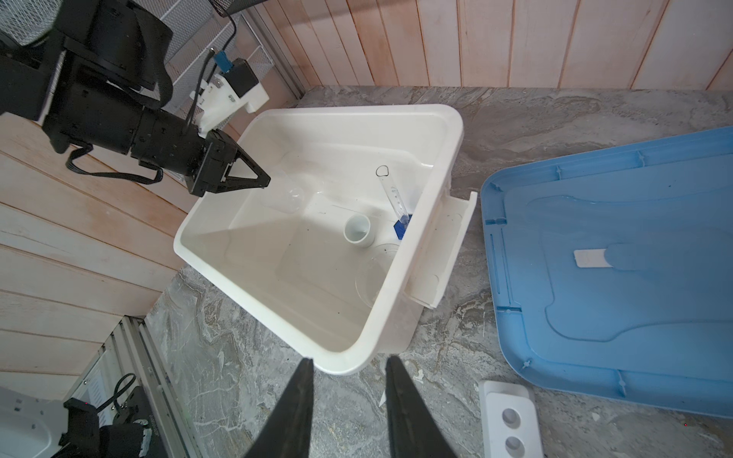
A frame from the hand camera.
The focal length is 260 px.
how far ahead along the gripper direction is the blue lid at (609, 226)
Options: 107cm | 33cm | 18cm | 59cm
18cm
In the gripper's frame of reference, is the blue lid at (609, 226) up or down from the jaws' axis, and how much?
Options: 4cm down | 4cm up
4cm down
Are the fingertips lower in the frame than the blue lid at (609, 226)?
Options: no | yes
yes
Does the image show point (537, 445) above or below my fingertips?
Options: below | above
below
